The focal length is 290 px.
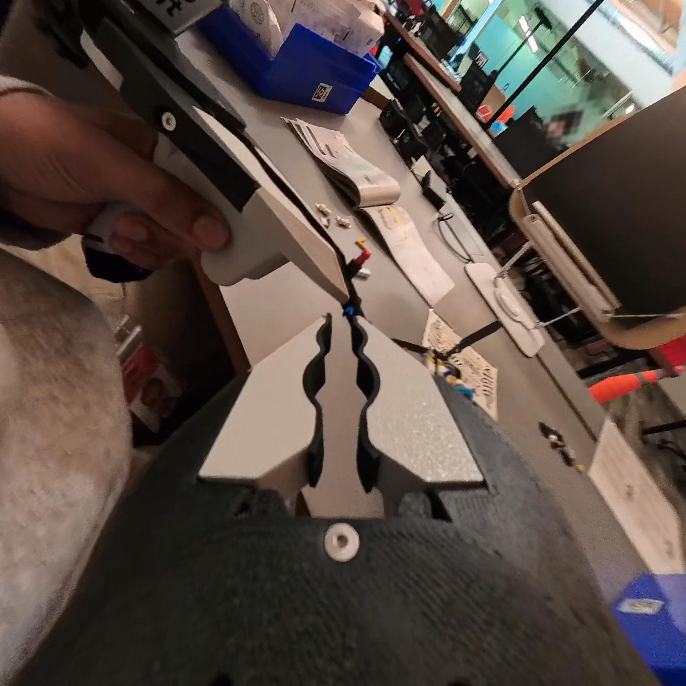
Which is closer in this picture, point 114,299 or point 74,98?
point 74,98

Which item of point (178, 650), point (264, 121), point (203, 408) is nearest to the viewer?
point (178, 650)

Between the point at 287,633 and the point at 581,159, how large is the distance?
0.677 metres

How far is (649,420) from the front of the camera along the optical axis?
384.3cm

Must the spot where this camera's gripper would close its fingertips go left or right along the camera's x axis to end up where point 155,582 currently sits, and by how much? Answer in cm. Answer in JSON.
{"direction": "left", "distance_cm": 2.9}

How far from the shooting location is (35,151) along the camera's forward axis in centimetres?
12.1

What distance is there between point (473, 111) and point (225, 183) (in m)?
4.490

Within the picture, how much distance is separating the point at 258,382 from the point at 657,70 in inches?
297.55

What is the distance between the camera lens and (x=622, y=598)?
1.107 ft

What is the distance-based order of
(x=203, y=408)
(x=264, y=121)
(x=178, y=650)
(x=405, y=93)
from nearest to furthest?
(x=178, y=650) → (x=203, y=408) → (x=264, y=121) → (x=405, y=93)

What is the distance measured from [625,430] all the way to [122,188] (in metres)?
4.406

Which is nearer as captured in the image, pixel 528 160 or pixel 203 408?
pixel 203 408

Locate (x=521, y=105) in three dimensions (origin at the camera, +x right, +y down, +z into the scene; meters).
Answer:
(2.802, -3.735, 4.528)

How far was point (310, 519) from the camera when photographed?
0.053 meters

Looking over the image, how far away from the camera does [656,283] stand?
424 mm

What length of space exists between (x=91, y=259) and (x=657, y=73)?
7542 mm

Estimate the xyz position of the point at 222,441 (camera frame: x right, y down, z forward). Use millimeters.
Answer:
(-30, 25, 72)

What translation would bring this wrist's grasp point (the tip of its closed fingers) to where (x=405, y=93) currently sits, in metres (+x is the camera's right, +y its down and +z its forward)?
(0.477, -1.896, 2.047)

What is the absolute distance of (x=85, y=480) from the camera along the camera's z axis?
0.135 m

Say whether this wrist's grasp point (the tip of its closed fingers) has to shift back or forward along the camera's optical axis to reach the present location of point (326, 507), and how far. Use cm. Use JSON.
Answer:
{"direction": "forward", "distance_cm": 4.9}

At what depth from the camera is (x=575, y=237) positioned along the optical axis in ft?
1.535

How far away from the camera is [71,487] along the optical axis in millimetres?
128

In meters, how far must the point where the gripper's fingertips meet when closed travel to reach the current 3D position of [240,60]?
0.511

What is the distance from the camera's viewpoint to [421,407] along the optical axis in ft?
0.269

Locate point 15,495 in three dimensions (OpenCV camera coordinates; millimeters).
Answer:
(-127, 59, 112)

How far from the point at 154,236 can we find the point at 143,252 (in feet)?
0.051
